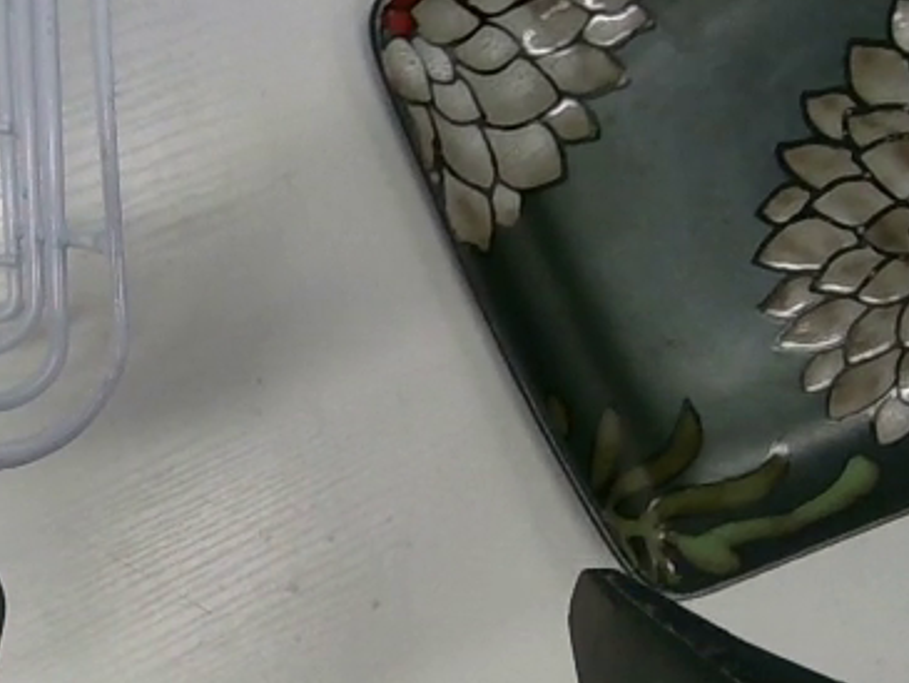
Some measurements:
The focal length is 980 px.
(1) Please estimate the fingertips' distance from the black floral plate at [765, 128]. Round it.
Solution: ~20 cm
